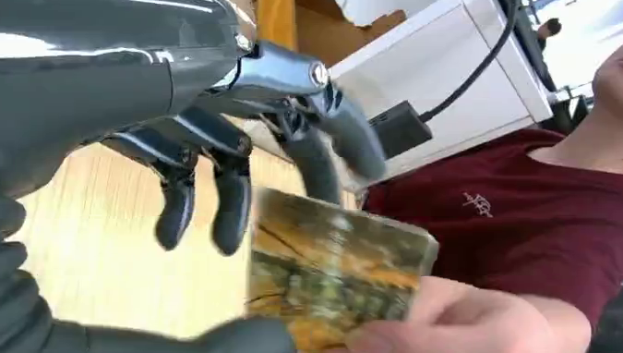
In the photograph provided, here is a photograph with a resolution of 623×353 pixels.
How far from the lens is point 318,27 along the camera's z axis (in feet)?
1.788

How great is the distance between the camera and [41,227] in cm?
23.9

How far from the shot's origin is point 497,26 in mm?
293

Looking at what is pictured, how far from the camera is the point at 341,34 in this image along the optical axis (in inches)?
21.82

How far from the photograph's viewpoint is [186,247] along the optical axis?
1.066 feet

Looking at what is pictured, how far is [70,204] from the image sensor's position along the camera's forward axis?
10.16 inches
